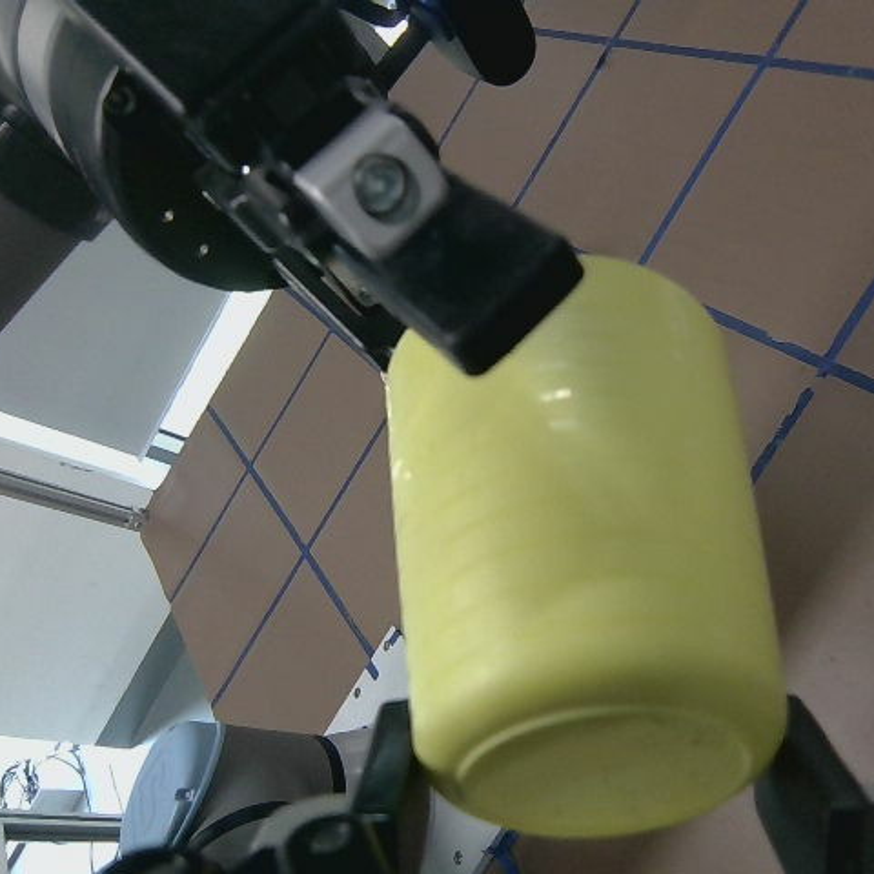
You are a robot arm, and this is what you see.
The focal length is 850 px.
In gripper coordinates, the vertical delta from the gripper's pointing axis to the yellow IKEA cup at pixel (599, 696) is 24mm up.
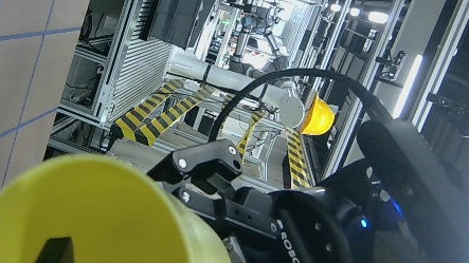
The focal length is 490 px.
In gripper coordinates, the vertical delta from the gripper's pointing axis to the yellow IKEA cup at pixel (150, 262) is 2mm down.
